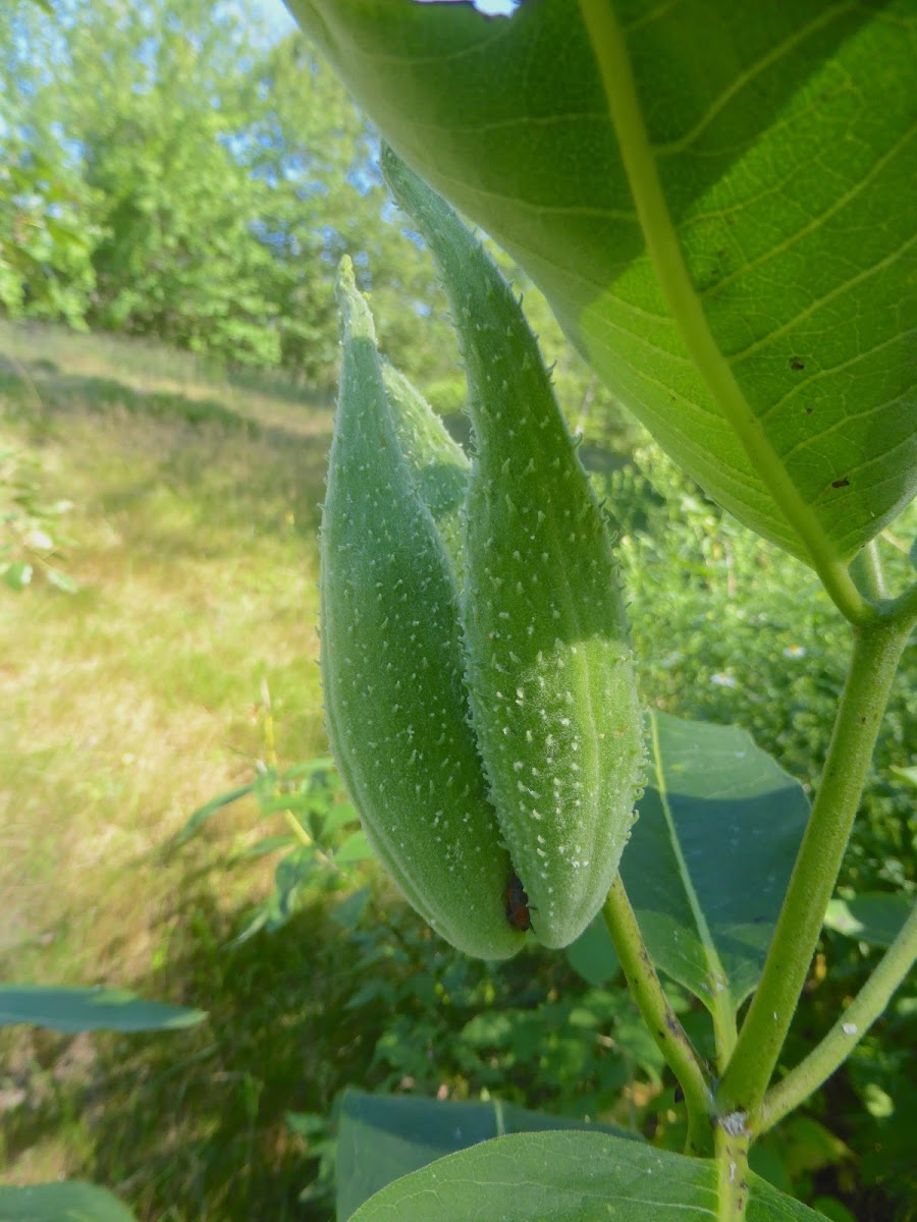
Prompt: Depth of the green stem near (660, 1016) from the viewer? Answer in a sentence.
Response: The camera sees the green stem near (660, 1016) at a depth of 15.3 cm.

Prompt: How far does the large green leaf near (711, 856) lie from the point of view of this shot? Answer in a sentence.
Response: The distance between the camera and the large green leaf near (711, 856) comes out to 21.7 cm.

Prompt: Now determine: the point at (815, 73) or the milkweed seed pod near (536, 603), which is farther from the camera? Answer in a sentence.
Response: Of the point at (815, 73) and the milkweed seed pod near (536, 603), the one with the larger depth is the milkweed seed pod near (536, 603).

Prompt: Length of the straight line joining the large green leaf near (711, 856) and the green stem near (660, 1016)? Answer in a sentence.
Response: As the crow flies, the large green leaf near (711, 856) to the green stem near (660, 1016) is 6.9 cm.

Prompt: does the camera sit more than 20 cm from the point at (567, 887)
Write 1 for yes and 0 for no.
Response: 0

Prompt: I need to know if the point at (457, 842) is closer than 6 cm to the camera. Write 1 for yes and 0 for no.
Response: 0

